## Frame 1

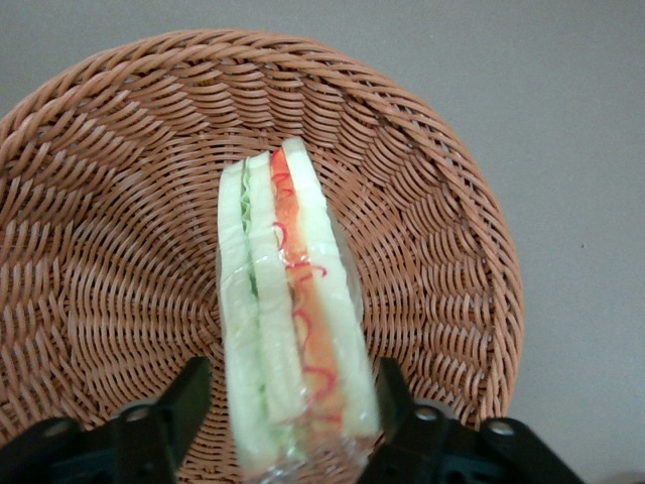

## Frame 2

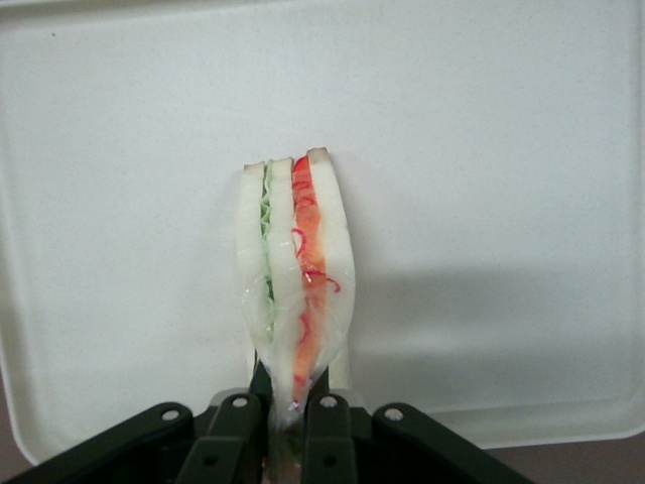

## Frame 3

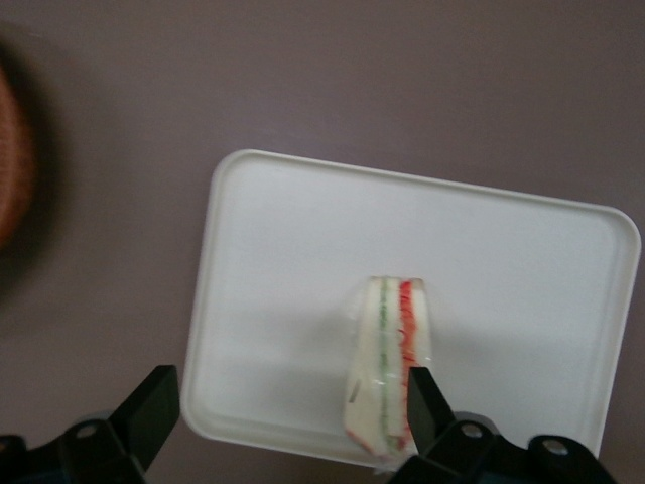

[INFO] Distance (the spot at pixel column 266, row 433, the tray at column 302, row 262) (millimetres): 163
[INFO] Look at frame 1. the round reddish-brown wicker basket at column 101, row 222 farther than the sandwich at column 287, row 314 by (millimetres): 90
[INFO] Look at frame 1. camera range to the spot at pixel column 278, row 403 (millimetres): 124
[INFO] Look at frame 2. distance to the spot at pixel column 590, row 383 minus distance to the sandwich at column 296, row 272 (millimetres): 79
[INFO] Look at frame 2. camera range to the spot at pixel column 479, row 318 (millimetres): 224
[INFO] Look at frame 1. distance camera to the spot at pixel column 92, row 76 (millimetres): 178
